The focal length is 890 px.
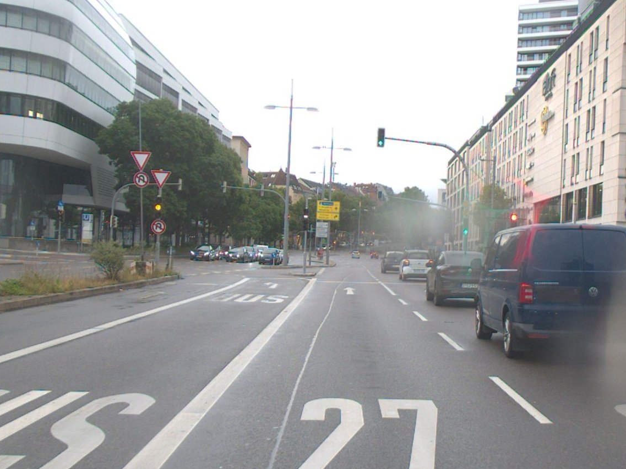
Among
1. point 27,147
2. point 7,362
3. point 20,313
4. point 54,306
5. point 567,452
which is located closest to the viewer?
point 567,452

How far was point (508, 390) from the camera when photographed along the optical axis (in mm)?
9969

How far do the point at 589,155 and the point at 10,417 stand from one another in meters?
72.6

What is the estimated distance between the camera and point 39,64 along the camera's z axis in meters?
80.7

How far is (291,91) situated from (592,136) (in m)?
26.0

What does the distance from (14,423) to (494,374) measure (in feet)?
20.1

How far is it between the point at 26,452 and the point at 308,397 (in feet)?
11.0

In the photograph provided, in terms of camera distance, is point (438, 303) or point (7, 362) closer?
point (7, 362)

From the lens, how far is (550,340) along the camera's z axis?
40.5ft

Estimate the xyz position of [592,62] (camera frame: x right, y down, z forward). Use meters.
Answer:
(24.09, -14.13, 75.60)

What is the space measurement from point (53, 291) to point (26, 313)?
2.83m

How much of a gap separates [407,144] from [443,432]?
4179 centimetres

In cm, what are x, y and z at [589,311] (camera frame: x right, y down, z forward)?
(390, 104, 1234)

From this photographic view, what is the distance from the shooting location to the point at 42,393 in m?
9.42

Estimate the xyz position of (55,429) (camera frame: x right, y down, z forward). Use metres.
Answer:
(-2.13, 1.55, 7.52)

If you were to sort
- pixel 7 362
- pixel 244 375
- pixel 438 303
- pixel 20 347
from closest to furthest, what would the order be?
1. pixel 244 375
2. pixel 7 362
3. pixel 20 347
4. pixel 438 303

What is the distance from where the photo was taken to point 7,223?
2459 inches

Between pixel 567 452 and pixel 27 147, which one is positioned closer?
pixel 567 452

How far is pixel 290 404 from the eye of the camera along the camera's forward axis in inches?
355

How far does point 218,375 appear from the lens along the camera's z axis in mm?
11089

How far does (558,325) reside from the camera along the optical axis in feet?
40.6

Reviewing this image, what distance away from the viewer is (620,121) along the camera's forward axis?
66.3 metres

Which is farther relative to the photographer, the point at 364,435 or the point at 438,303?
the point at 438,303
